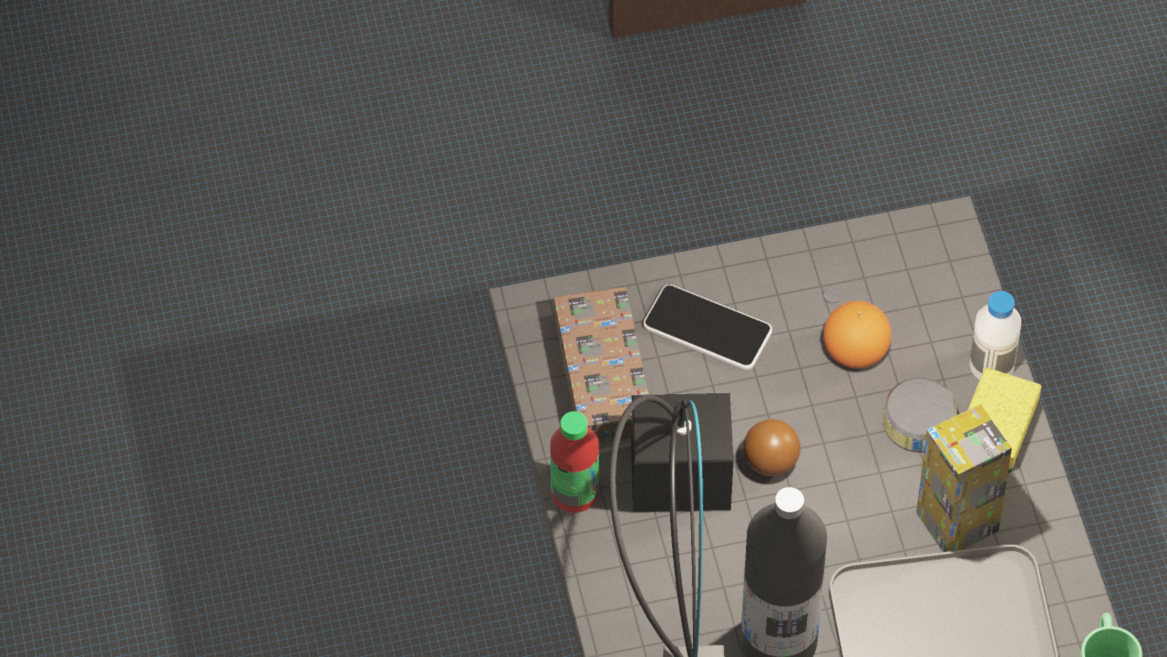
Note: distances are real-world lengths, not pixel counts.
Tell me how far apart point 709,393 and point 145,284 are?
1.471 meters

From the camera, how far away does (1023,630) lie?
4562 mm

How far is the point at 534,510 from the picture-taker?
563.5cm

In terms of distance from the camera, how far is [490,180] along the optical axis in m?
5.945

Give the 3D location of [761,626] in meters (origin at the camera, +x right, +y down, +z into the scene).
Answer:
(0.198, 0.331, 4.459)

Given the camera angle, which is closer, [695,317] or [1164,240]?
[695,317]

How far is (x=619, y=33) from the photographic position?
6.077 m

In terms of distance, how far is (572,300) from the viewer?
4.767 meters

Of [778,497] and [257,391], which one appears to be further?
[257,391]

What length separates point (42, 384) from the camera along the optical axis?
5.753 metres

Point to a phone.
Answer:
(707,327)

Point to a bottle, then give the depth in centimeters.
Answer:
(996,336), 466.7 centimeters

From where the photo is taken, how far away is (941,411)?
4.686 m

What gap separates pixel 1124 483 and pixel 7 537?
157.2 cm

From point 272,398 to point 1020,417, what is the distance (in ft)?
4.682

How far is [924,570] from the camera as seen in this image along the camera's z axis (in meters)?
4.606

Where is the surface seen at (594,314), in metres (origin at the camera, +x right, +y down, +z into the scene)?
(0.014, -0.017, 4.756)

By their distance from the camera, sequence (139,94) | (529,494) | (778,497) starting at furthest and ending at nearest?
(139,94)
(529,494)
(778,497)

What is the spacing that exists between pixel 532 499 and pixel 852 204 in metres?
0.689
